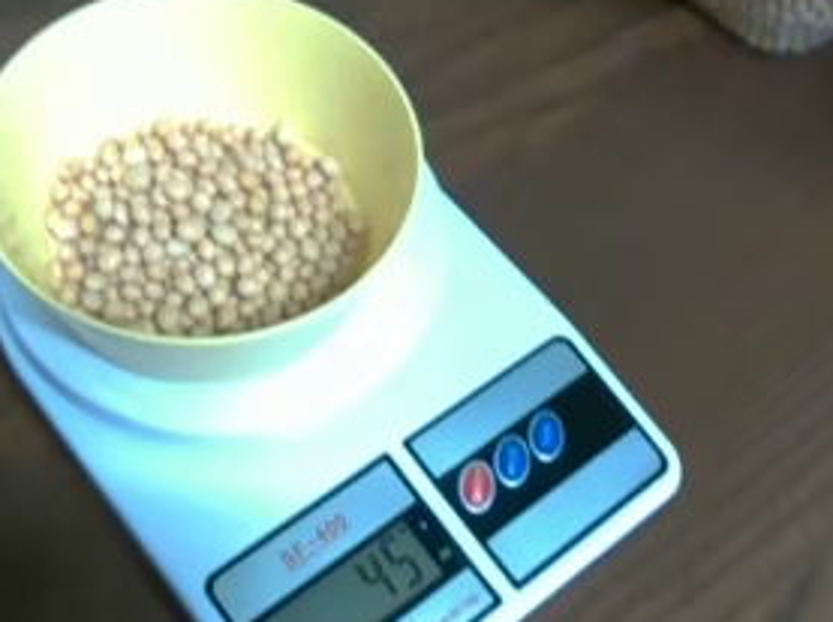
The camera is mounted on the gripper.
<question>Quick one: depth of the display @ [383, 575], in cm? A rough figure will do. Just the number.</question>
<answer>28</answer>
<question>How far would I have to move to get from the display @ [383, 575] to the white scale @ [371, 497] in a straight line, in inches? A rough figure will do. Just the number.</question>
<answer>1</answer>
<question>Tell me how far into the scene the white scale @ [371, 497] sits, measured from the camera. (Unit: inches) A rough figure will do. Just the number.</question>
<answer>11</answer>
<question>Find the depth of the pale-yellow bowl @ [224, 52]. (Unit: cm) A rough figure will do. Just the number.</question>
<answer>29</answer>
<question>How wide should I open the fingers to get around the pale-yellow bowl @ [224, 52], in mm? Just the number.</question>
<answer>116</answer>
